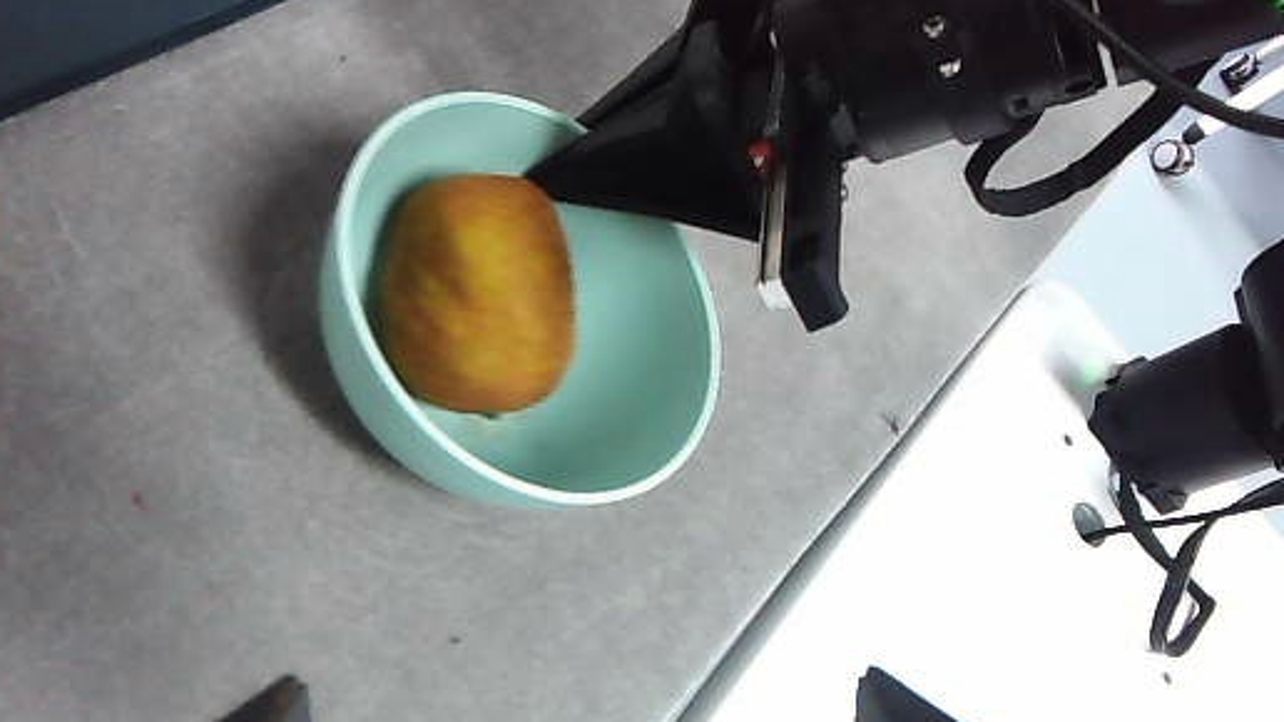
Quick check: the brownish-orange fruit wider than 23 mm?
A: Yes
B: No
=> A: Yes
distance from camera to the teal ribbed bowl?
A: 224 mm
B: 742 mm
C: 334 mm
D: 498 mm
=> C: 334 mm
